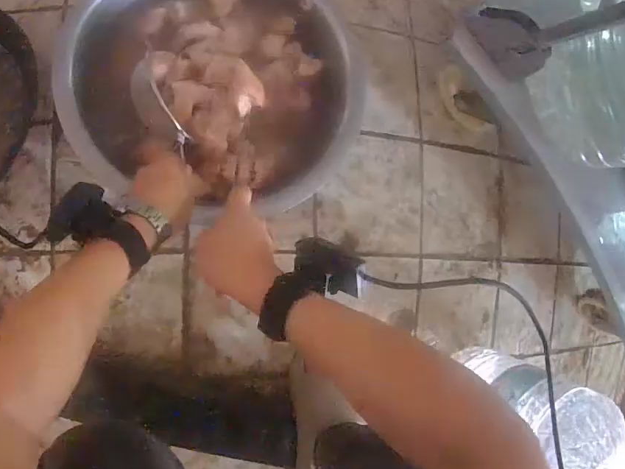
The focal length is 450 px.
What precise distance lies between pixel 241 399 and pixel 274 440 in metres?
0.094

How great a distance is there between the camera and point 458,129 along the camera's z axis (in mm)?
839

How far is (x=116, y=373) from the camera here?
60.5 centimetres

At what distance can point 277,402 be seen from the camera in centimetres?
70.2

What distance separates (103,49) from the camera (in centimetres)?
53.9

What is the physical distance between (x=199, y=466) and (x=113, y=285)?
439 millimetres

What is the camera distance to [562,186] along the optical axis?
2.138 ft

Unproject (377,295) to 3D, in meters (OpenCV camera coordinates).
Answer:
(0.113, 0.102, 0.771)

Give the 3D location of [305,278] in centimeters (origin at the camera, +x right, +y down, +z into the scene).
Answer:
(-0.6, 3.5, 36.4)

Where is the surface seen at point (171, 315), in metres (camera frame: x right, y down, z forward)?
(-0.211, 0.121, 0.649)

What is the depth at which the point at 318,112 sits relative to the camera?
690 millimetres

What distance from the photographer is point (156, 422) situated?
24.66 inches

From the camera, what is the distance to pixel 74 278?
11.93 inches

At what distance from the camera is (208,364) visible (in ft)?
2.182
